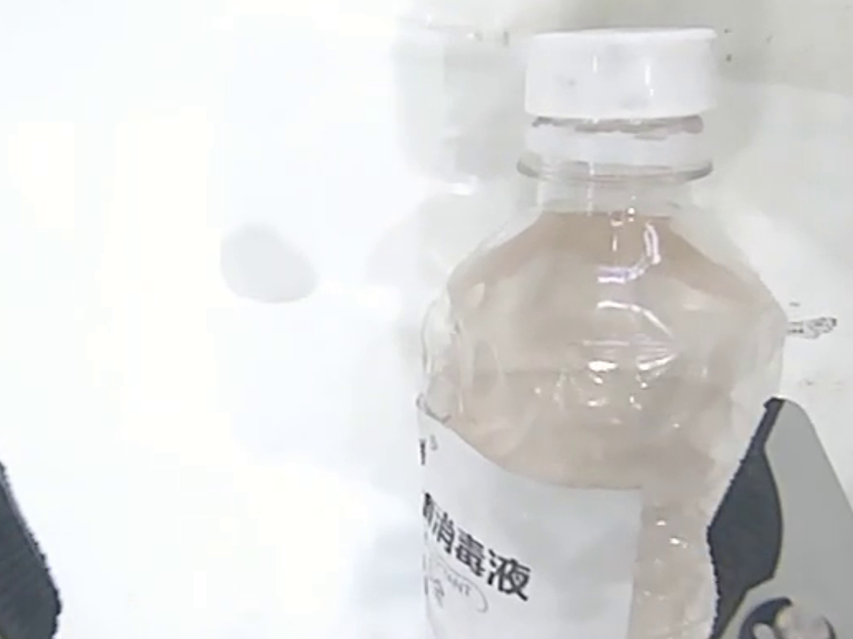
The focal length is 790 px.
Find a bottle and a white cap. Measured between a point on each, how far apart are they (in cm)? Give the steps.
Bottle: at (600, 357), depth ≈ 12.0 cm
White cap: at (609, 71), depth ≈ 11.2 cm
Offset in the image plane ≈ 4.1 cm
Depth offset = 12.0 − 11.2 = 0.8 cm
Total distance = √(offset in the image plane² + depth offset²) = √(4.1² + 0.8²) = 4.2 cm
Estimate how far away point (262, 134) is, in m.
0.17
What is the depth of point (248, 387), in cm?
19.6
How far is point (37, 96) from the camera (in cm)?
17.1
